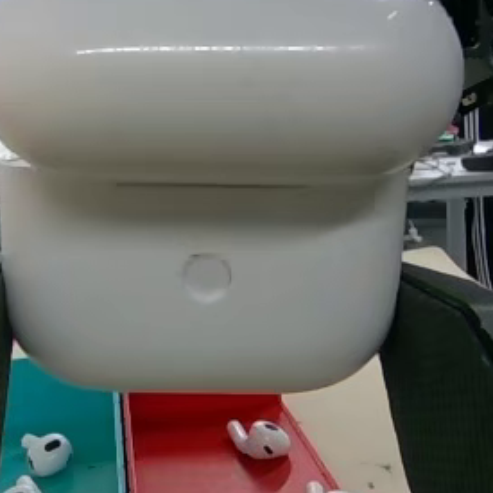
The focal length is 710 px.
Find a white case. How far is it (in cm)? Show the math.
Pixel: (216, 205)
Edges: (1, 181), (407, 186)
Size in pixels = sqrt((407 - 1)^2 + (186 - 181)^2) = 406 px
True size ≈ 5.0 cm
Depth = focal length * true size / size in pixels = 710 * 5.0 / 406 = 8.7 cm
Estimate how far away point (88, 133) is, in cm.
7.4
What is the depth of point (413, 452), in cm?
8.3
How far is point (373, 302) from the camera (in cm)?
8.6
